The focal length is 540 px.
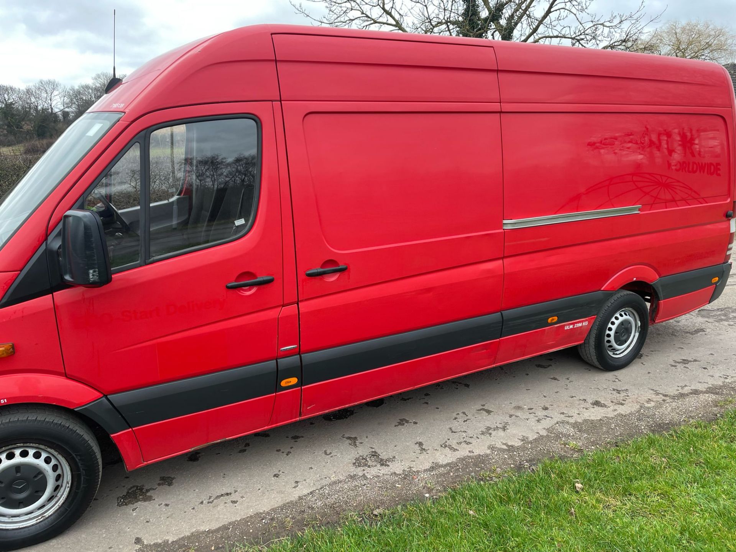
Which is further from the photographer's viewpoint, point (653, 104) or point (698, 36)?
point (698, 36)

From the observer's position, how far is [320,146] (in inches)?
121

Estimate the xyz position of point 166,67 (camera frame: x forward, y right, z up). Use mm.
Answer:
(2787, -1041, 1079)

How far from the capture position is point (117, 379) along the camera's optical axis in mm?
2752

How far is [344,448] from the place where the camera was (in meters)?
3.64

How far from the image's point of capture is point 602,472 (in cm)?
314

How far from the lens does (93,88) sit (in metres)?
5.33

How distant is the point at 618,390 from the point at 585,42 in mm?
12996

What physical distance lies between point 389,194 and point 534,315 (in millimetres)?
1612

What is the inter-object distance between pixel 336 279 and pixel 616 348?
9.66 feet

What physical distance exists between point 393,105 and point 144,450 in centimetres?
243

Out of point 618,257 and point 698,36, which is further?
point 698,36

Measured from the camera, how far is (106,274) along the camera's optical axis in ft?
8.16

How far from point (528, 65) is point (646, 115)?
1.28m

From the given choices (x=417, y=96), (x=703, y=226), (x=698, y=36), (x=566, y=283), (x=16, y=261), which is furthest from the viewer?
(x=698, y=36)

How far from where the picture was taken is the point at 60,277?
252cm

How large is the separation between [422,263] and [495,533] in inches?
62.7

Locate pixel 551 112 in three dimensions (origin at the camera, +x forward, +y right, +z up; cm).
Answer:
(390, 133, 118)

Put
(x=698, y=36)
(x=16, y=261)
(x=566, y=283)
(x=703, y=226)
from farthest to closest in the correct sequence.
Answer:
1. (x=698, y=36)
2. (x=703, y=226)
3. (x=566, y=283)
4. (x=16, y=261)

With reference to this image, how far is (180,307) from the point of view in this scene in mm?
2793

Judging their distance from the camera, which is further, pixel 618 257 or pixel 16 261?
pixel 618 257

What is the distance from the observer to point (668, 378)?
4.65m

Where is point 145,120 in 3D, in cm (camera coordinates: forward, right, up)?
(268, -110, 77)
